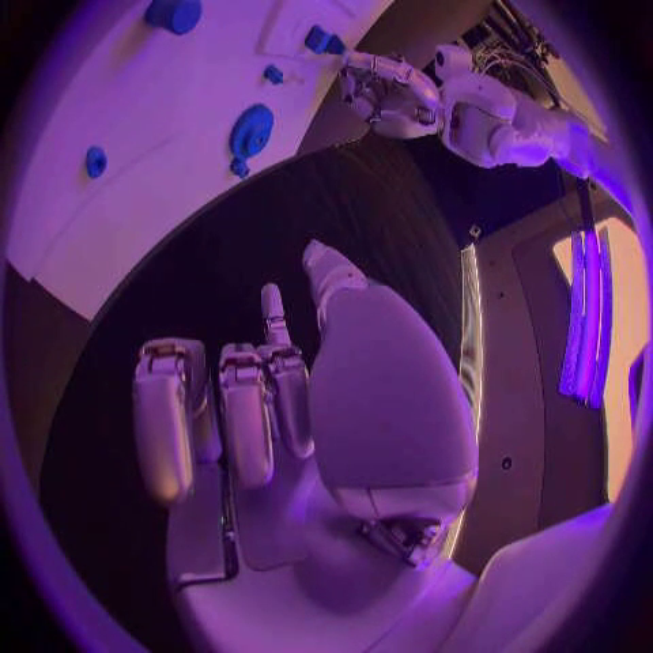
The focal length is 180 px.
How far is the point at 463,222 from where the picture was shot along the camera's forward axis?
2056mm

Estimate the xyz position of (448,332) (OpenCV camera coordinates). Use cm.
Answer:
(122.7, 5.9, 155.3)

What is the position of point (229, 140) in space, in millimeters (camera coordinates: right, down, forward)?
(-99, -157, 144)

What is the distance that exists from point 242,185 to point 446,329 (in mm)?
1860

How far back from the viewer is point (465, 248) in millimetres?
2258

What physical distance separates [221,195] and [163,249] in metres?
0.095

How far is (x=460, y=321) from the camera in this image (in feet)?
6.293

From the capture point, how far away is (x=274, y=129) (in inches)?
7.41

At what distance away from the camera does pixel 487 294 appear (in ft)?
5.680

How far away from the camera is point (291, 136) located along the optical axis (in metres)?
0.234

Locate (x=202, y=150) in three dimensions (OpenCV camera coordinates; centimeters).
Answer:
(-11.5, -13.4, 12.3)

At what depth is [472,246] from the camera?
7.080ft

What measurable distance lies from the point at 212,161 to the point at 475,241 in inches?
128.86

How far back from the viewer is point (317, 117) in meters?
0.241

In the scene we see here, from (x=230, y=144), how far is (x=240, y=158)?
0.021 metres

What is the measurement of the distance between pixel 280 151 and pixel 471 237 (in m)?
3.097

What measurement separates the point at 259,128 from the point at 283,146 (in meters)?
0.110

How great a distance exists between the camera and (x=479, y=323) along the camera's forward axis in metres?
1.721
